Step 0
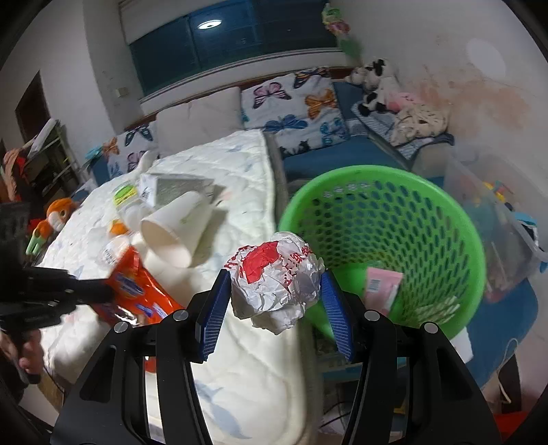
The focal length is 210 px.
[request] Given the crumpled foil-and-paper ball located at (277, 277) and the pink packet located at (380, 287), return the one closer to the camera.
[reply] The crumpled foil-and-paper ball.
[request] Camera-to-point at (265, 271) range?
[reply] 0.102 metres.
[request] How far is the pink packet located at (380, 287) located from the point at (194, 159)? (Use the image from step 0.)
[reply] 0.537 metres.
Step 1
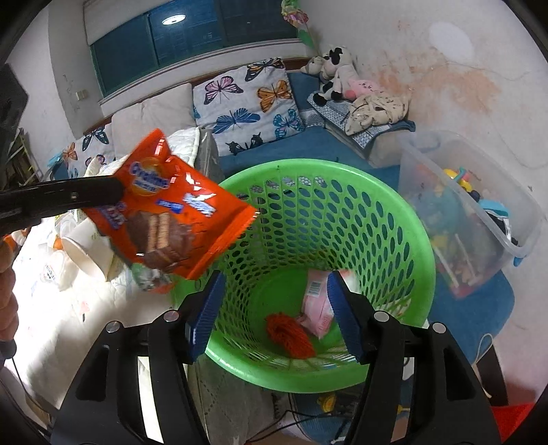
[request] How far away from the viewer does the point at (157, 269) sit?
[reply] 0.114 metres.
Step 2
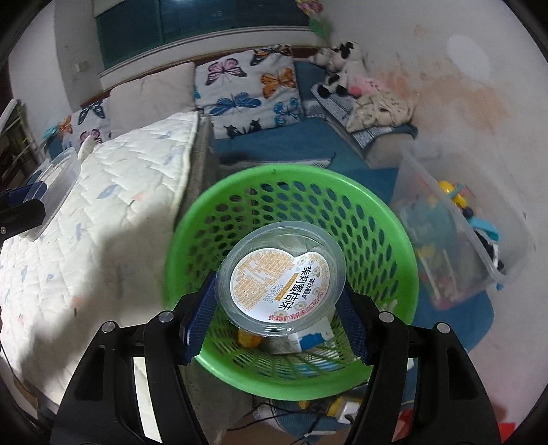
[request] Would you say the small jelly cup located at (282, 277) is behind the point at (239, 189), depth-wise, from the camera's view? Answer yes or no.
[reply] No.
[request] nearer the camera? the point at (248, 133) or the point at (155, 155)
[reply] The point at (155, 155).
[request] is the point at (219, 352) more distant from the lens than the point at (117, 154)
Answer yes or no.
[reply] No.
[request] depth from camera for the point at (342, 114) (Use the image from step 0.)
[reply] 1.118 metres.
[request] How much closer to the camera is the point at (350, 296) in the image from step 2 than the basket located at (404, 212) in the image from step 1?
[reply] 0.121 metres.
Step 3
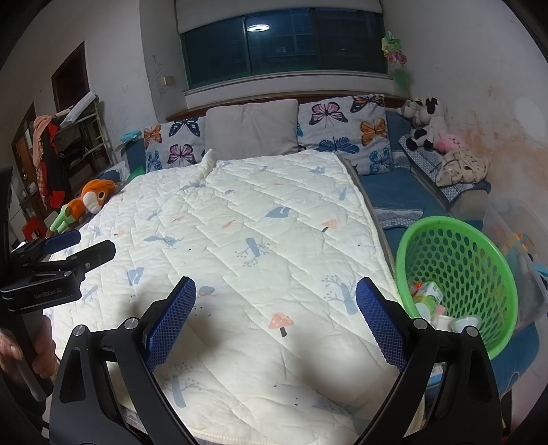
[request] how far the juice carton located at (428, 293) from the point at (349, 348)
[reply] 0.272 metres.
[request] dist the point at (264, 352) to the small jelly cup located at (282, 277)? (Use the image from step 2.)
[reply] 0.221 metres.
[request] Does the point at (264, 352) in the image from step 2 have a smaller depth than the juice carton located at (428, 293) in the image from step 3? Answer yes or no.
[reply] Yes.
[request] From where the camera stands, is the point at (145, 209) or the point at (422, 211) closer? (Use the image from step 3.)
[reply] The point at (145, 209).
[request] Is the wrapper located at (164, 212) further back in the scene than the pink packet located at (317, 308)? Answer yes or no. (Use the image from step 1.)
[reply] No.
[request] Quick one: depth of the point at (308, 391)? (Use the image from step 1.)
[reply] 0.109 metres.
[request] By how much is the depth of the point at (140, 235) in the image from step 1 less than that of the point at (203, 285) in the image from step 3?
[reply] 0.158 metres.
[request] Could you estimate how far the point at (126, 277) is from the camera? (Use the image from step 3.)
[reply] 0.293 metres.
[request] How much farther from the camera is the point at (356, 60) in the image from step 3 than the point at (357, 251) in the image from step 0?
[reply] 1.064 metres.
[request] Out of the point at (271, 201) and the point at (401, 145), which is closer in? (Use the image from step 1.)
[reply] The point at (271, 201).
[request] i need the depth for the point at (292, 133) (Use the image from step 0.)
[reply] 1.079 metres.
